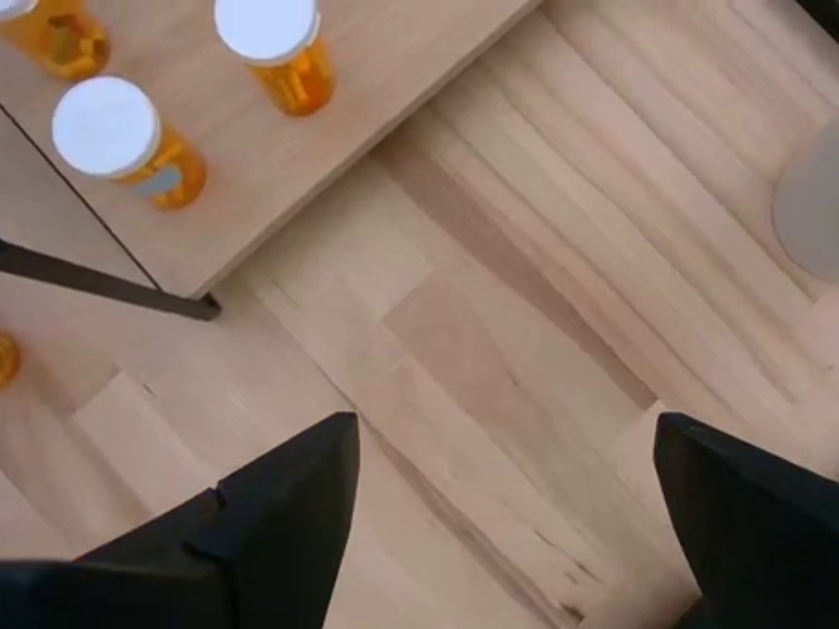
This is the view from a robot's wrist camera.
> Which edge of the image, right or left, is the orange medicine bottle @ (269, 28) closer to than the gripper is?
left
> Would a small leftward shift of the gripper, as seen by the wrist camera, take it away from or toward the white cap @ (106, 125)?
toward
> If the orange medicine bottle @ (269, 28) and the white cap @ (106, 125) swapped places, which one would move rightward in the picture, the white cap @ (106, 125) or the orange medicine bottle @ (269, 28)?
the white cap
